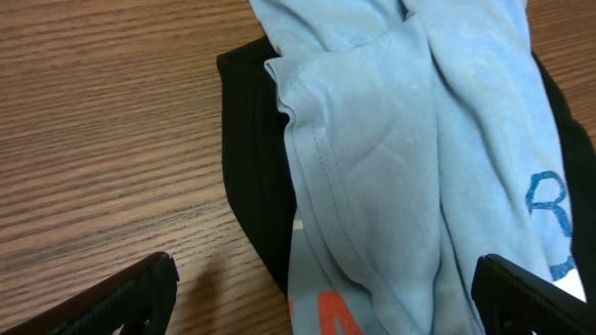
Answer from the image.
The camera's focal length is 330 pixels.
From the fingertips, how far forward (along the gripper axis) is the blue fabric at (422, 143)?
about 0.066 meters
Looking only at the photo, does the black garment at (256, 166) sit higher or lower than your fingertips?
higher
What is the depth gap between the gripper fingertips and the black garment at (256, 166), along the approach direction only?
about 0.052 meters
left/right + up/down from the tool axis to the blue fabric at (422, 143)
right by 0.044 meters and up by 0.011 meters
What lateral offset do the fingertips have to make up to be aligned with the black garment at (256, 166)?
left by 0.029 meters
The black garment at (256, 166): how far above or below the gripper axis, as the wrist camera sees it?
up by 0.006 meters
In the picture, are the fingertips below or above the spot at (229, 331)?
above
